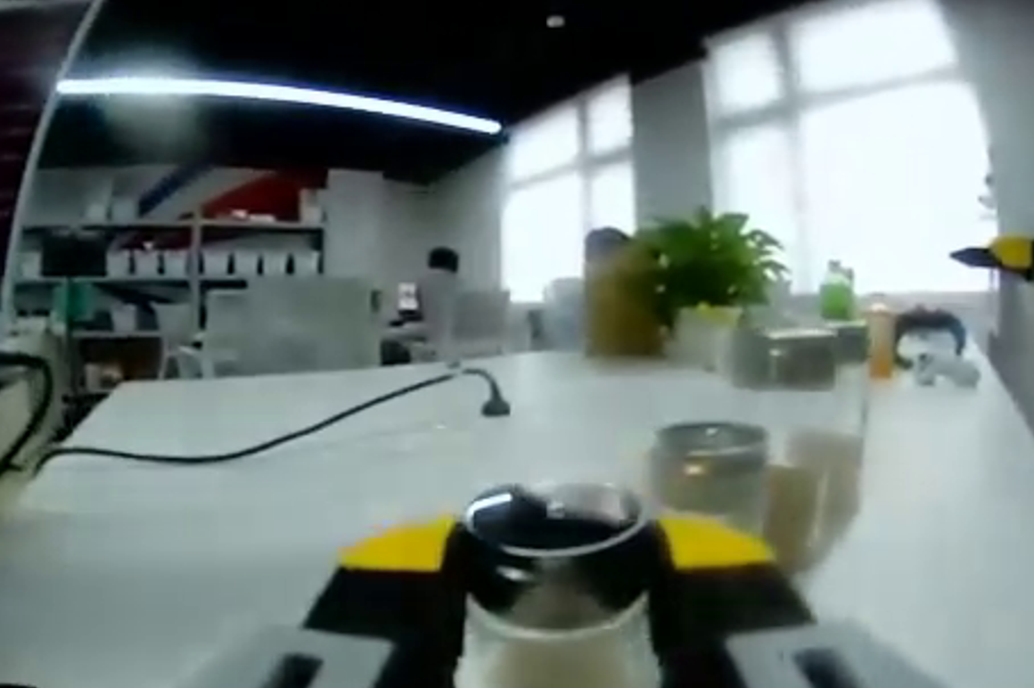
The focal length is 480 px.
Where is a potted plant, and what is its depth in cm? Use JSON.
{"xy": [716, 267], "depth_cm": 100.5}
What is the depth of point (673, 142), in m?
3.080
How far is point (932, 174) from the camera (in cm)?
179.6
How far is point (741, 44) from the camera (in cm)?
259.4
